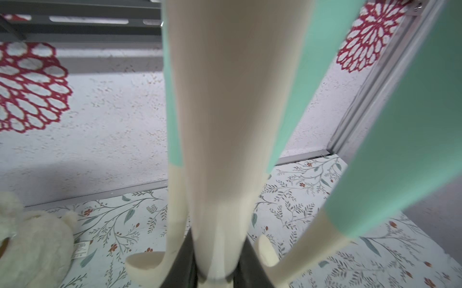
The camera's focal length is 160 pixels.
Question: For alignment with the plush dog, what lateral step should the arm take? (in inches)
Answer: left 10.6

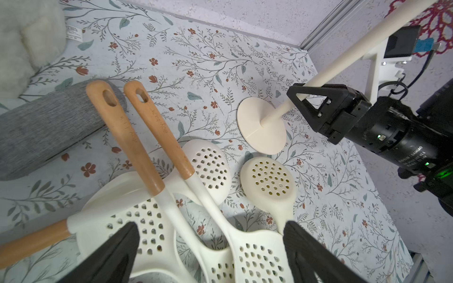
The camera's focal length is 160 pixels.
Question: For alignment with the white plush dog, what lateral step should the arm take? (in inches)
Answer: left 8.7

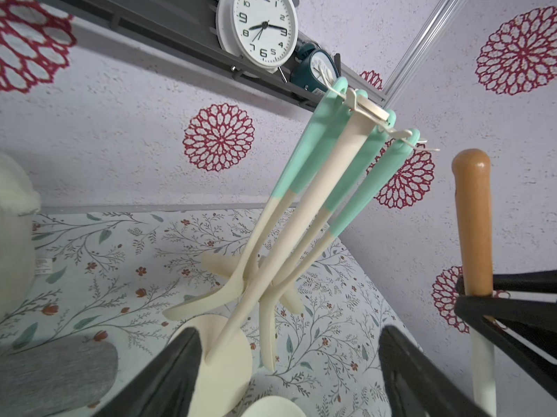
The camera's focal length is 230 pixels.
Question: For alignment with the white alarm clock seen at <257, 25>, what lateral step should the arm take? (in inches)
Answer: left 2.0

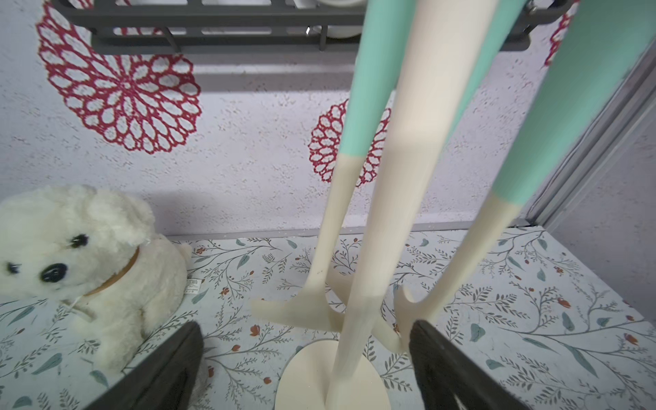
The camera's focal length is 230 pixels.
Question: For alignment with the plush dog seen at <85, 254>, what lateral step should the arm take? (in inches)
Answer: left 9.0

